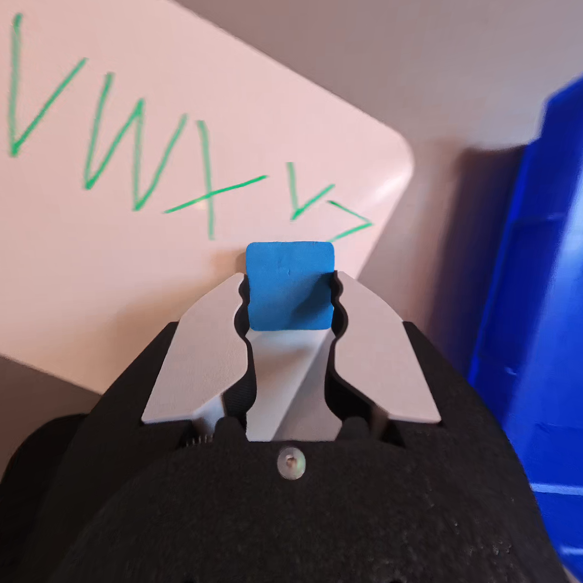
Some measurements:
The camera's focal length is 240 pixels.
<question>What depth would a depth sensor at the camera report for point (289, 223)?</question>
<answer>About 153 millimeters.</answer>
<question>Say the depth of point (52, 305).</question>
<answer>154 millimeters.</answer>
<question>Is point (164, 3) nearer the camera than point (425, 556), or is it the reverse?</question>
<answer>That's point (425, 556).</answer>
<question>What's the depth of point (434, 449) in this frame?</question>
<answer>It's roughly 55 millimeters from the lens.</answer>
<question>What's the depth of point (165, 64) in this frame?</question>
<answer>Looks like 138 millimeters.</answer>
<question>Could you work out the distance between point (425, 556) and point (434, 449)?</question>
<answer>Best guess: 21 millimeters.</answer>
<question>Using depth, how far is point (418, 46) from point (164, 3)?</question>
<answer>~144 millimeters</answer>
<question>Depth reading at point (418, 46)?</question>
<answer>Depth: 142 millimeters.</answer>
